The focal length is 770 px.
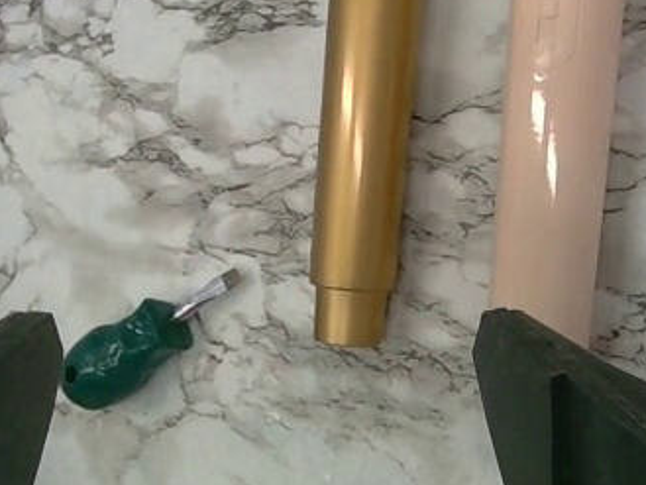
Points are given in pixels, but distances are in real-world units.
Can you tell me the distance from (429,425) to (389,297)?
0.158 ft

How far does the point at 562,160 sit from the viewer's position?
0.231m

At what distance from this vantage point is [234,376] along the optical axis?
32.6 centimetres

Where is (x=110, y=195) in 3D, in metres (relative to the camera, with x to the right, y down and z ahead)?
(-0.104, -0.023, 0.373)

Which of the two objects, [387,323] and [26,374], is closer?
[26,374]

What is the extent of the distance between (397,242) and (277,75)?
0.317ft

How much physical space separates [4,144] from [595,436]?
396 millimetres

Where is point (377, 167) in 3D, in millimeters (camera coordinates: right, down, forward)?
(19, -26, 268)

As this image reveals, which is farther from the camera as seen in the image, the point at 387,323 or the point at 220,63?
the point at 220,63

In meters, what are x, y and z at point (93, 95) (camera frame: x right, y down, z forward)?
(-0.116, -0.075, 0.385)

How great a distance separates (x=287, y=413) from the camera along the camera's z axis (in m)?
0.311

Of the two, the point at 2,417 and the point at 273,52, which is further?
the point at 273,52

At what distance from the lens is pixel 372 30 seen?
10.50 inches

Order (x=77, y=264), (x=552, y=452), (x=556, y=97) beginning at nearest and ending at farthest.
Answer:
(x=552, y=452)
(x=556, y=97)
(x=77, y=264)

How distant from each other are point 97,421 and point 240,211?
12.9cm

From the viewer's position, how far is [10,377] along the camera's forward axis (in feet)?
0.405

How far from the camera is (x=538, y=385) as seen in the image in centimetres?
11.6

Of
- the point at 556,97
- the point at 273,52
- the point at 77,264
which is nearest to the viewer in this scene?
the point at 556,97

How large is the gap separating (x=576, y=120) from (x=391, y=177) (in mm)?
67

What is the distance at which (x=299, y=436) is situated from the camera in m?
0.307

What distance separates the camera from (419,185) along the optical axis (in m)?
0.287

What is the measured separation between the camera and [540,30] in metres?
0.232

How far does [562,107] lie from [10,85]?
12.40 inches
